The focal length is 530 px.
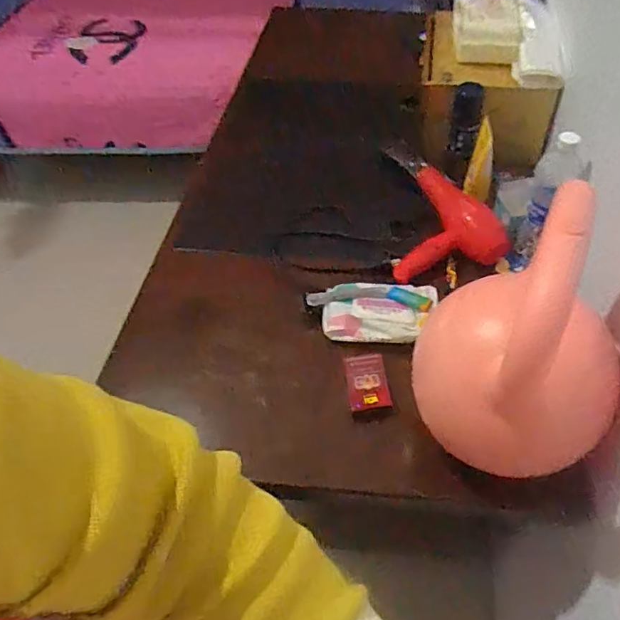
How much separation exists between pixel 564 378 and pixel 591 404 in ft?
0.136

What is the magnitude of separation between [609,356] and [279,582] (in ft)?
1.580

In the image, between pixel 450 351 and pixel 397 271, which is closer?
pixel 450 351

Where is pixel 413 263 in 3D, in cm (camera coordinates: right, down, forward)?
(17.8, -8.1, 88.5)

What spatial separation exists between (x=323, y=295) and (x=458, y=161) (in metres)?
0.403

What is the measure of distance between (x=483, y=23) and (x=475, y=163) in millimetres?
269

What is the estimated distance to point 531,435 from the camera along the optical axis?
60.6cm

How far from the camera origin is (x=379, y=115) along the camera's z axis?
3.760 ft

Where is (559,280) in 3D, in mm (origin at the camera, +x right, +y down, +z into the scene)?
(214, -25, 432)

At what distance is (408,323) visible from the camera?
796mm

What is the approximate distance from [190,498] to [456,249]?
0.695 m

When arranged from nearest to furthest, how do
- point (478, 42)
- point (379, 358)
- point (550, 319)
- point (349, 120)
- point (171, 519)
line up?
1. point (171, 519)
2. point (550, 319)
3. point (379, 358)
4. point (478, 42)
5. point (349, 120)

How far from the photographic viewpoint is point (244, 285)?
94.5cm

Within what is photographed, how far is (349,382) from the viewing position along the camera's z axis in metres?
0.758

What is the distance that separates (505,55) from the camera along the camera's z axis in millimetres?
982

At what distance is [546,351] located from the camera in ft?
1.424

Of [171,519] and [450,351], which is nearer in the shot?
[171,519]

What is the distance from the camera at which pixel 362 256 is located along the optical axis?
945 millimetres

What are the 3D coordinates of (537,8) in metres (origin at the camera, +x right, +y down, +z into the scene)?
(0.444, -0.591, 0.986)

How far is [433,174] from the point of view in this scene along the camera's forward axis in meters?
0.991

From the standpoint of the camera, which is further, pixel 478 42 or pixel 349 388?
pixel 478 42

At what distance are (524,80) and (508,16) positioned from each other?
158mm

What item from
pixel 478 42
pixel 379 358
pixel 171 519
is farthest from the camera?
pixel 478 42
